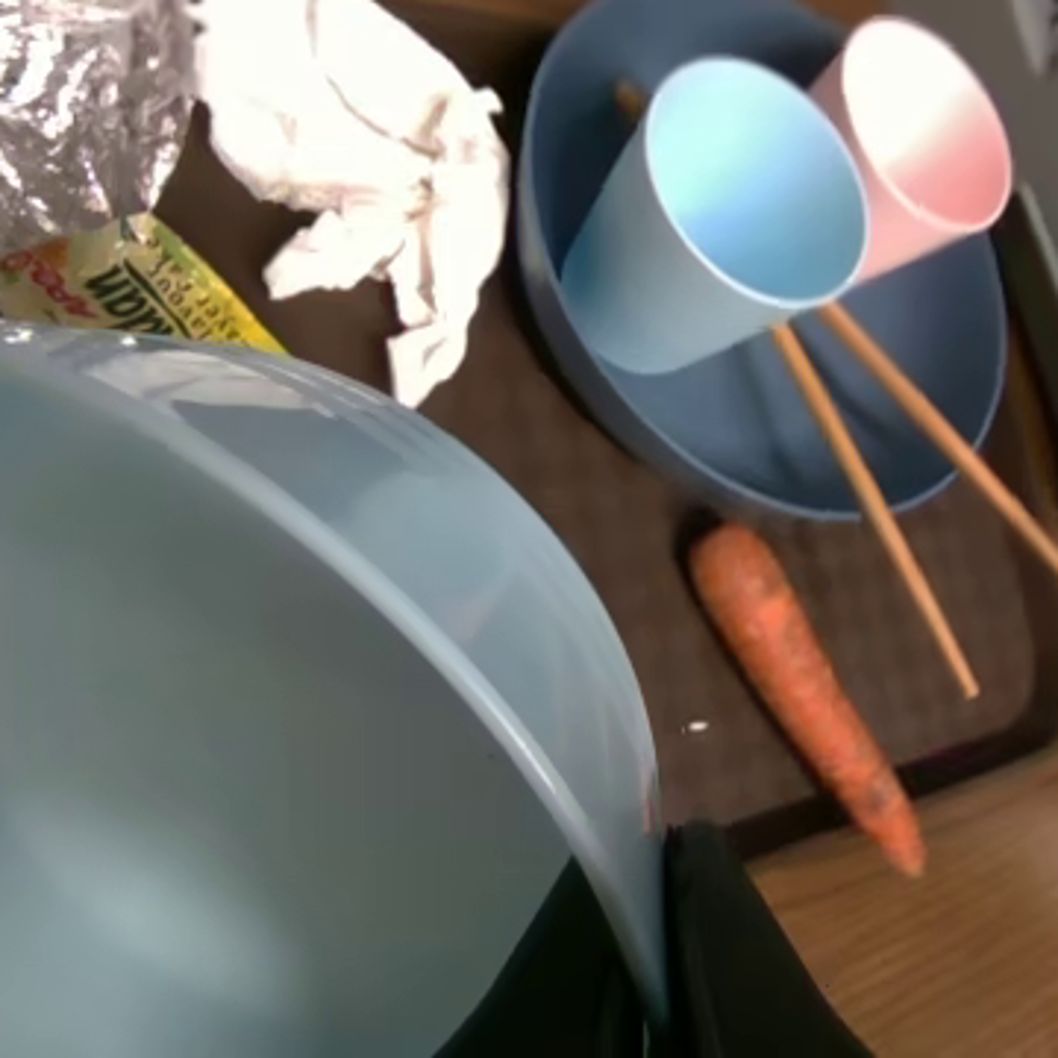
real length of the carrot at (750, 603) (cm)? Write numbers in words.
Thirteen centimetres
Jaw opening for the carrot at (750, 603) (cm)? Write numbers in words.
Two centimetres
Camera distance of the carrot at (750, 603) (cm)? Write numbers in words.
Thirty-one centimetres
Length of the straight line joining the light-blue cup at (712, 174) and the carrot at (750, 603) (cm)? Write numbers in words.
Fourteen centimetres
